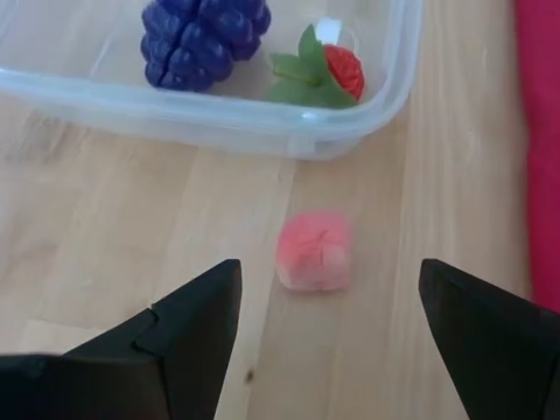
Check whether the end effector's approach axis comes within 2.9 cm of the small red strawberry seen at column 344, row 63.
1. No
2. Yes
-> 1. No
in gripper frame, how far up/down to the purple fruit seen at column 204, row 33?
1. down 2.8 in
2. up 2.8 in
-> 2. up 2.8 in
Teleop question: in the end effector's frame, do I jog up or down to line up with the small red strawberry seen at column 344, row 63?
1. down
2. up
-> 2. up
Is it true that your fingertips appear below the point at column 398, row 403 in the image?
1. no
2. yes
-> 1. no
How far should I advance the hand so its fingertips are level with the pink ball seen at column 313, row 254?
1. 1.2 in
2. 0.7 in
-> 2. 0.7 in
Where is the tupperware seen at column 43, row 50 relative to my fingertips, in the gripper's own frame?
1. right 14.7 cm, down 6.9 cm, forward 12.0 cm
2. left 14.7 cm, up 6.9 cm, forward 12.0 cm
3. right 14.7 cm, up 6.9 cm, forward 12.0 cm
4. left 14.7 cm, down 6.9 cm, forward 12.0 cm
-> 2. left 14.7 cm, up 6.9 cm, forward 12.0 cm
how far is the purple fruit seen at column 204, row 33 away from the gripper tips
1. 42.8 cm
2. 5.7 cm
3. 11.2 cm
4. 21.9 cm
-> 3. 11.2 cm
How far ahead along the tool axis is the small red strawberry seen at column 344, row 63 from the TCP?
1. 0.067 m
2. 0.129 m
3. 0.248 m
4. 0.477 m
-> 1. 0.067 m
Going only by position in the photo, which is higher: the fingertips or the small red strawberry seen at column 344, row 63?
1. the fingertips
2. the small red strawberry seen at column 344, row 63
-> 2. the small red strawberry seen at column 344, row 63
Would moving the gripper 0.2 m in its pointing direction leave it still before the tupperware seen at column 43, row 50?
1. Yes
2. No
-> 2. No
